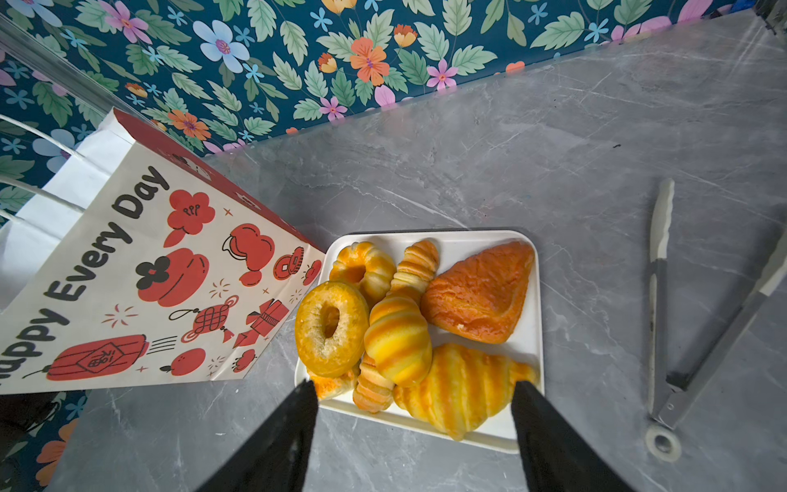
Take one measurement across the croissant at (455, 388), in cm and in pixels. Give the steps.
Actual span ≈ 10.6 cm
Edges: (415, 418), (500, 355)
Span in pixels = √((500 - 415)² + (418 - 355)²) = 106 px
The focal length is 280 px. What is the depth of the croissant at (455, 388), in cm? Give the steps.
Depth = focal length · actual span / span in pixels = 280 · 10.6 / 106 = 28.0 cm
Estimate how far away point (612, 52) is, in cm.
42.4
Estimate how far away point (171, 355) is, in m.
0.306
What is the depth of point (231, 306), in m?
0.337
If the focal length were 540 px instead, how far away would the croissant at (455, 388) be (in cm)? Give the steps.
Depth = focal length · actual span / span in pixels = 540 · 10.6 / 106 = 54.0 cm
